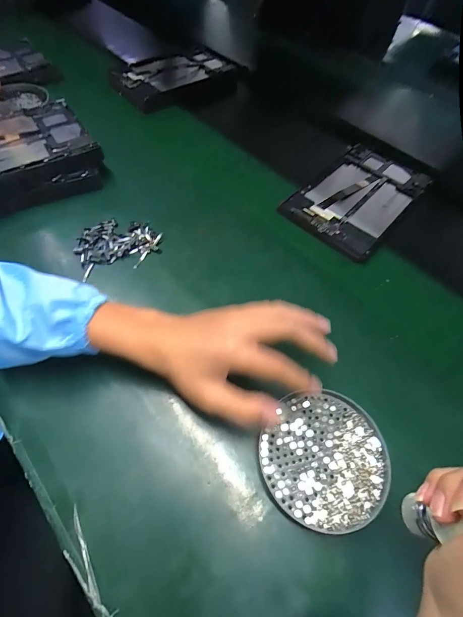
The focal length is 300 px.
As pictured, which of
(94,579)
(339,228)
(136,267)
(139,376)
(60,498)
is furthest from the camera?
(339,228)

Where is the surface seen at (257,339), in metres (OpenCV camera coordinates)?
(0.022, 0.026, 0.250)

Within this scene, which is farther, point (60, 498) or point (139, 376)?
point (139, 376)

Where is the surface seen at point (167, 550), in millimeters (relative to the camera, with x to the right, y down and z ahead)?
(-52, 195, 244)

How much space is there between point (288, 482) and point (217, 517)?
0.067 metres

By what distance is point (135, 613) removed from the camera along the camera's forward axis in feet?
0.728

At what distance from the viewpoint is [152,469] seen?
278 millimetres

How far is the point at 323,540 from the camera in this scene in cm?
24.5

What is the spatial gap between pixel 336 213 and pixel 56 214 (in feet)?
1.388

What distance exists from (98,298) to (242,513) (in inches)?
9.18

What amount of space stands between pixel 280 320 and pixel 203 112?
70.1 cm

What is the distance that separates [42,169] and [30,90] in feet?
1.055

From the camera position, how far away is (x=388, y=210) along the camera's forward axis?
46.7 centimetres

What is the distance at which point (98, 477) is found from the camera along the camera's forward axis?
0.272 meters

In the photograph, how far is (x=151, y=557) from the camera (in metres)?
0.241

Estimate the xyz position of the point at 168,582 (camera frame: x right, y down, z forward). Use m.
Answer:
(-0.049, 0.211, 0.233)

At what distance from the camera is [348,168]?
1.745 feet

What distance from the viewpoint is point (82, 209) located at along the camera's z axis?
1.544ft

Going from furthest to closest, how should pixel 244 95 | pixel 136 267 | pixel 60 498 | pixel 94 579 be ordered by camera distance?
pixel 244 95, pixel 136 267, pixel 60 498, pixel 94 579

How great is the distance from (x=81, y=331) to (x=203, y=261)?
181 mm

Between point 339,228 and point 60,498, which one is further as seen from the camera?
point 339,228

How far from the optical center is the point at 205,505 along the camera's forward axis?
26.1cm

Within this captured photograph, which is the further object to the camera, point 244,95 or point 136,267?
point 244,95
